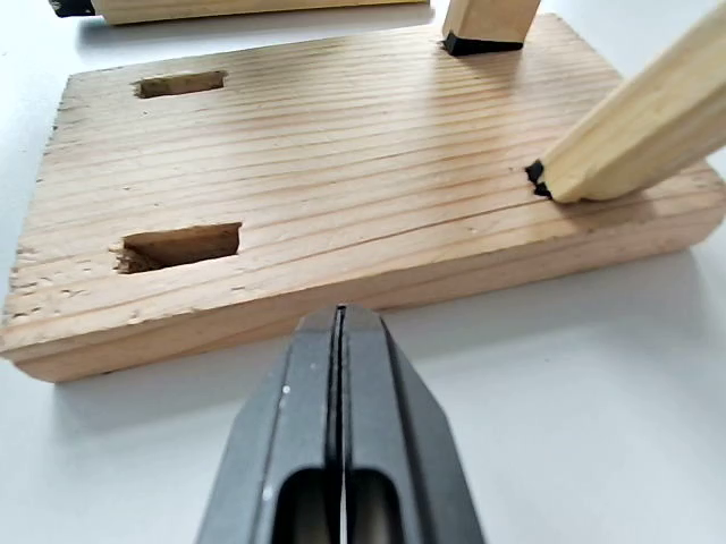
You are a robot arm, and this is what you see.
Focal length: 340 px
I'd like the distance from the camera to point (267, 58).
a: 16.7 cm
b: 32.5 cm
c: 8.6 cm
a
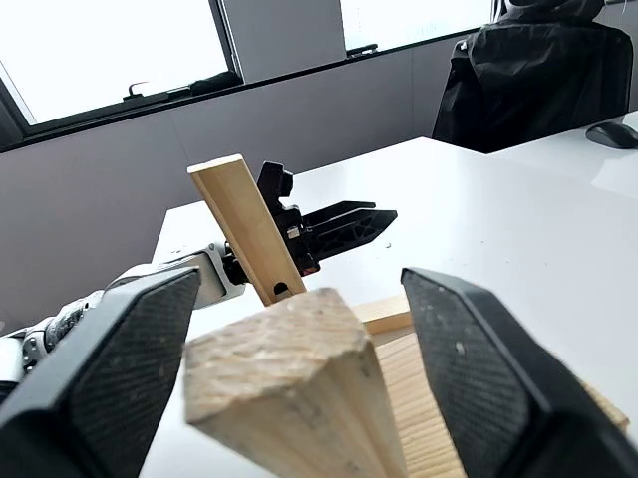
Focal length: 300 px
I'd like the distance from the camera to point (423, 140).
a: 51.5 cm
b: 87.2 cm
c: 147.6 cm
b
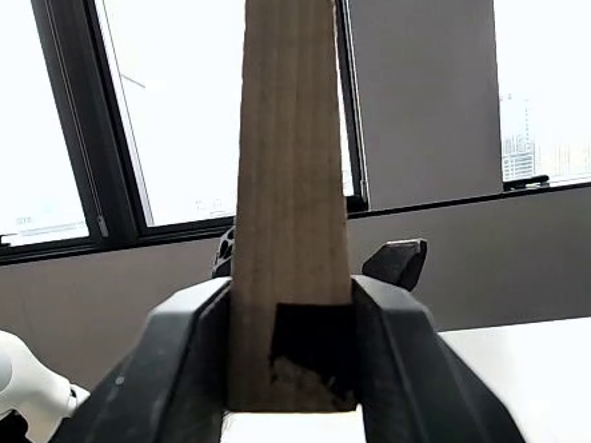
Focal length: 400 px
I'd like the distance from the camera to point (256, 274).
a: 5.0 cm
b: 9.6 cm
b
